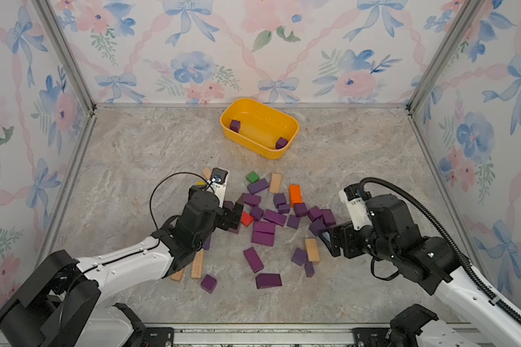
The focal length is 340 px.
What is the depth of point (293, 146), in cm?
111.3
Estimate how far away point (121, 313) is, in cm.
66.0
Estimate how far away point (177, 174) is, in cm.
69.4
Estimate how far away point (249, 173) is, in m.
1.051
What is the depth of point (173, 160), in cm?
108.2
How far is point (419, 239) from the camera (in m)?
0.602
